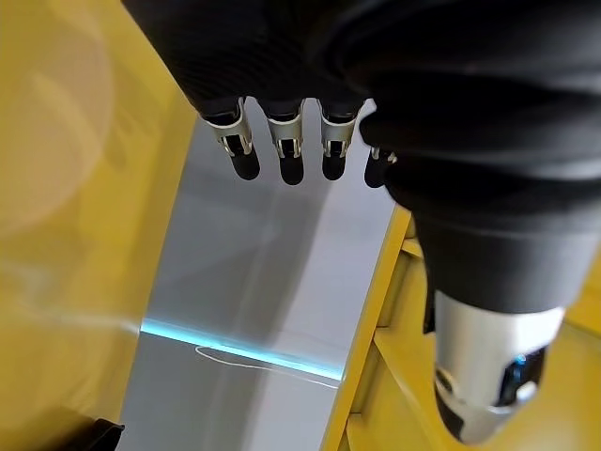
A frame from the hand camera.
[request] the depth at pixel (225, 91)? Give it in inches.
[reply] 3.6 in.
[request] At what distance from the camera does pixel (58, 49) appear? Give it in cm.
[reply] 19.0 cm.
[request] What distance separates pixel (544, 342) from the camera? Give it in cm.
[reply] 6.2 cm.
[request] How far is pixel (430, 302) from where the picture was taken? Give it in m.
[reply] 0.074 m.
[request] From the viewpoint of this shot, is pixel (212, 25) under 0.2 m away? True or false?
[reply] True.
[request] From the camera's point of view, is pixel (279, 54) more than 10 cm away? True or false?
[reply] False.
